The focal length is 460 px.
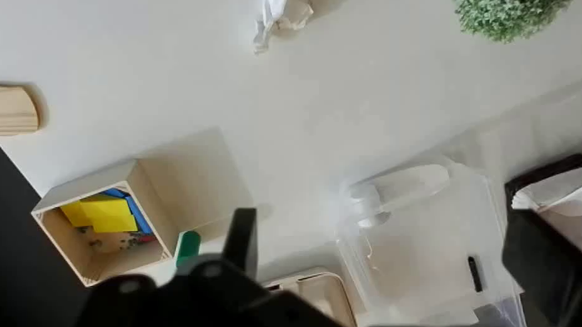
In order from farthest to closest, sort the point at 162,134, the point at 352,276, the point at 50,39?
the point at 352,276 → the point at 162,134 → the point at 50,39

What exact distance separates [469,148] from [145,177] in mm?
452

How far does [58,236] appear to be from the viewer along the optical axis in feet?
1.951

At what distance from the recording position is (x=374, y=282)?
0.735 m

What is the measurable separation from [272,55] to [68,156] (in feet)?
0.985

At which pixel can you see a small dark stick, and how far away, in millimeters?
(475, 274), 742 millimeters

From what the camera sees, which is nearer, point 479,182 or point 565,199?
point 565,199

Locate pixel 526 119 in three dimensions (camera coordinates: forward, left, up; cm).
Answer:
(64.2, -32.6, 6.1)

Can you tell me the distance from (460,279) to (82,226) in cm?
58.5

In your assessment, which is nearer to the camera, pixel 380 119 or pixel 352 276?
pixel 380 119

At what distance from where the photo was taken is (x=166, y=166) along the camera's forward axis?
63.0cm

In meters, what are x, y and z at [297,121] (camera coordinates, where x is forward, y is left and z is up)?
(0.615, -0.009, 0.055)

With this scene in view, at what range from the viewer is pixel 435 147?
0.648 metres

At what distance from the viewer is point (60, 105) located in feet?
1.906

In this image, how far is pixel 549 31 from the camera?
0.593 metres

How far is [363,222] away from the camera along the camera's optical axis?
635 millimetres

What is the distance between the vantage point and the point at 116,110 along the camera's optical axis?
1.935 ft

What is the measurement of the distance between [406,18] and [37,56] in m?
0.444
